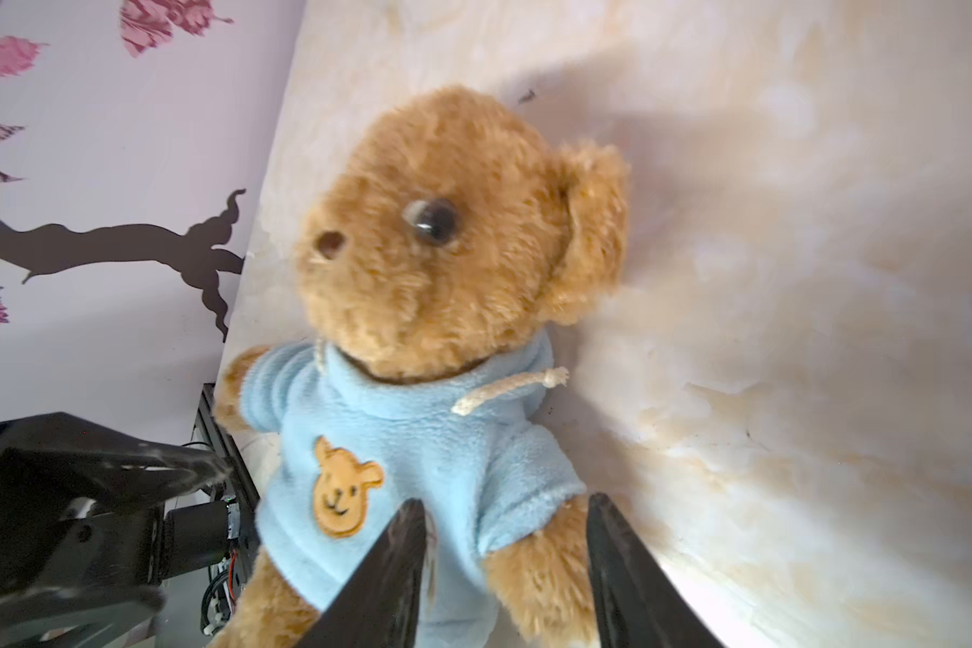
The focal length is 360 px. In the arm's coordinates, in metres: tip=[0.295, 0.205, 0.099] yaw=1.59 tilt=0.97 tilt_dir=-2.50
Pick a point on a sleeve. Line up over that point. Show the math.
Sleeve: at (531, 482)
Where the gripper would land: (627, 472)
Error right in the picture ≈ -0.021 m
Error up in the picture ≈ -0.001 m
Picture right, in the arm's axes = (cos(yaw), sin(yaw)) = (cos(1.59), sin(1.59)) = (-0.019, 1.000)
Picture up, in the arm's axes = (-sin(yaw), cos(yaw)) = (-1.000, -0.019)
Move = error right · picture right + error up · picture up = -0.021 · (-0.019, 1.000) + (-0.001) · (-1.000, -0.019) = (0.001, -0.021) m
Target = tip + move = (0.295, 0.205) + (0.001, -0.021) = (0.296, 0.184) m
Distance to move = √(0.001² + (-0.021)²) = 0.021 m
Already lined up (within 0.02 m)? 0.021 ≥ 0.02, so no
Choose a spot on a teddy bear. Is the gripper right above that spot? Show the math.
Teddy bear: at (462, 239)
Where the gripper would land: (627, 472)
Error right in the picture ≈ -0.018 m
Error up in the picture ≈ 0.079 m
Picture right, in the arm's axes = (cos(yaw), sin(yaw)) = (cos(1.59), sin(1.59)) = (-0.019, 1.000)
Picture up, in the arm's axes = (-sin(yaw), cos(yaw)) = (-1.000, -0.019)
Move = error right · picture right + error up · picture up = -0.018 · (-0.019, 1.000) + 0.079 · (-1.000, -0.019) = (-0.079, -0.020) m
Target = tip + move = (0.295, 0.205) + (-0.079, -0.020) = (0.216, 0.185) m
Distance to move = √((-0.079)² + (-0.020)²) = 0.081 m
Lined up (within 0.02 m)? 0.081 ≥ 0.02, so no
